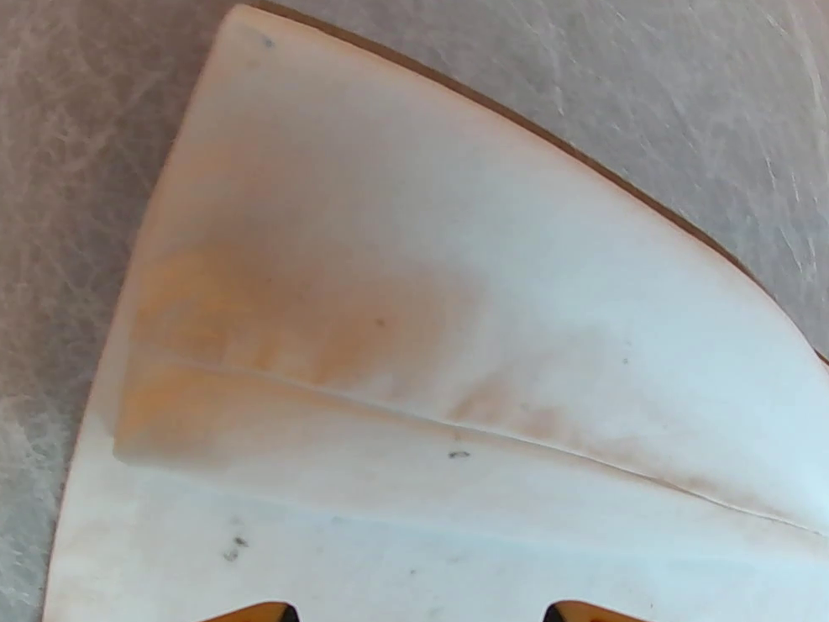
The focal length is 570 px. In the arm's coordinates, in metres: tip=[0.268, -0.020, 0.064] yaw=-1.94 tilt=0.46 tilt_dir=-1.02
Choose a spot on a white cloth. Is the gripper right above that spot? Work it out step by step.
White cloth: pixel (474, 388)
Where the gripper would land: (314, 483)
Offset right in the image ≈ 0.046 m
Offset up in the image ≈ 0.023 m
Image right, in the arm's axes = (cos(yaw), sin(yaw)) = (cos(-1.94), sin(-1.94)) = (-0.361, -0.933)
Image up, in the arm's axes = (-sin(yaw), cos(yaw)) = (0.933, -0.361)
Move = offset right × image right + offset up × image up = 0.046 × (-0.361, -0.933) + 0.023 × (0.933, -0.361) = (0.005, -0.051) m
Target = tip + move = (0.268, -0.020) + (0.005, -0.051) = (0.273, -0.071) m
Length of the move = √(0.005² + (-0.051)²) = 0.051 m
Lined up (within 0.02 m)? 0.051 ≥ 0.02, so no
